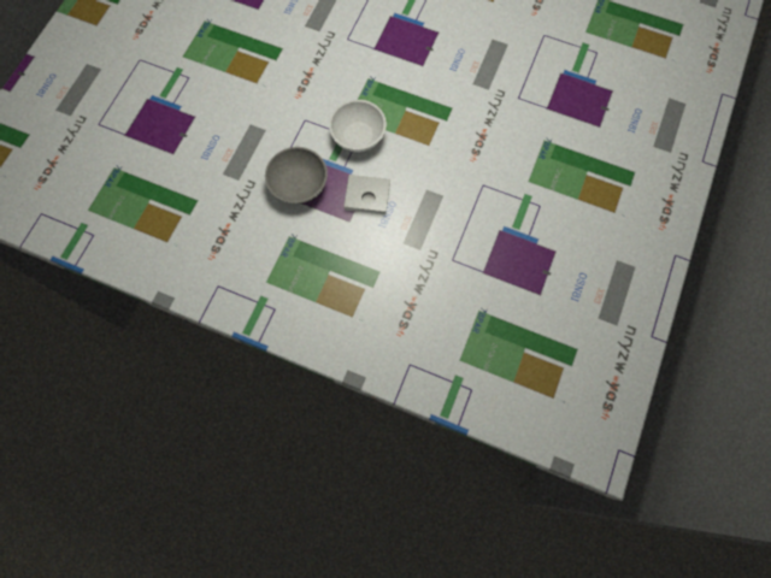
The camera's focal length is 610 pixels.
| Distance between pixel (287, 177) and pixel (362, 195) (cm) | 11.6 |
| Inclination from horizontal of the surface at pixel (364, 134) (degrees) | 0 |
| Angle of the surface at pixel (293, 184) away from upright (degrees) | 90 |
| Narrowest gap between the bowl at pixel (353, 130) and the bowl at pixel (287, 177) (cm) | 3.2 |
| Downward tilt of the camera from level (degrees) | 72 |
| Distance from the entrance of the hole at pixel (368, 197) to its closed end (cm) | 1.1 |
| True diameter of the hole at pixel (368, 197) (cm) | 2.1 |
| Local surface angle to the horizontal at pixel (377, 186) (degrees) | 1 |
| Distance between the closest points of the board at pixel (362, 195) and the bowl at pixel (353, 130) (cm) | 3.5 |
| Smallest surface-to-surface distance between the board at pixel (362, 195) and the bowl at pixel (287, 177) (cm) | 3.2 |
